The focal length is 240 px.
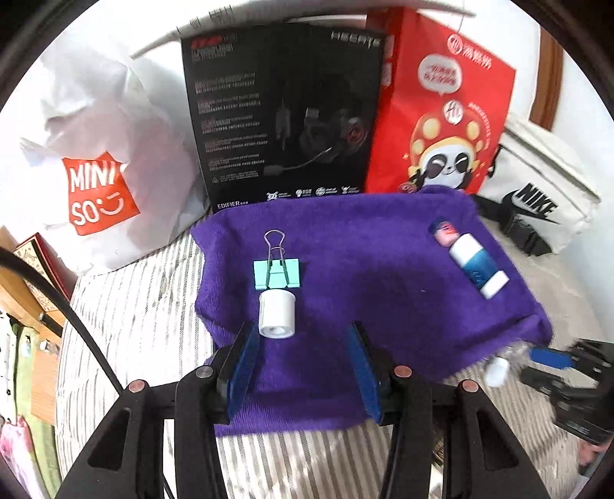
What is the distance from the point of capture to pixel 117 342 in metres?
0.179

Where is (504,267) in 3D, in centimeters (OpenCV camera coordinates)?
(24.9, 0.1, 21.2)

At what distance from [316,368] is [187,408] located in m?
0.132

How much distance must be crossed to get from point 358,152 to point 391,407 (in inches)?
10.89

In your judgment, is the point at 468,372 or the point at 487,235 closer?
the point at 468,372

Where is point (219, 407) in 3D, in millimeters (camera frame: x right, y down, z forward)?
(-27, 46, 64)

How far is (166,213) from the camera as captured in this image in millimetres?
228

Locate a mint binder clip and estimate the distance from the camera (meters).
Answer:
[277,273], 0.215 meters

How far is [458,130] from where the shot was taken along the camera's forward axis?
0.742 feet

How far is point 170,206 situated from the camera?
0.228 m

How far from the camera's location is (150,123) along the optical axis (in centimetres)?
15.0

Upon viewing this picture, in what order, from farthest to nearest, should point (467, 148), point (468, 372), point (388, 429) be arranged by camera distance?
point (467, 148), point (468, 372), point (388, 429)

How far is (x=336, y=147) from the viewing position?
253 millimetres

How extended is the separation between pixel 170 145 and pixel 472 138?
383 millimetres

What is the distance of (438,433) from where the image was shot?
12.8cm

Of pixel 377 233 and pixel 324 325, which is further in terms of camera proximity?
pixel 377 233

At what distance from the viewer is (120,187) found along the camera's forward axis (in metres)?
0.150

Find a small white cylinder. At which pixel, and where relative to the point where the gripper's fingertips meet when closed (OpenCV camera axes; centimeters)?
[276,314], offset (-1.9, 0.2, 4.5)
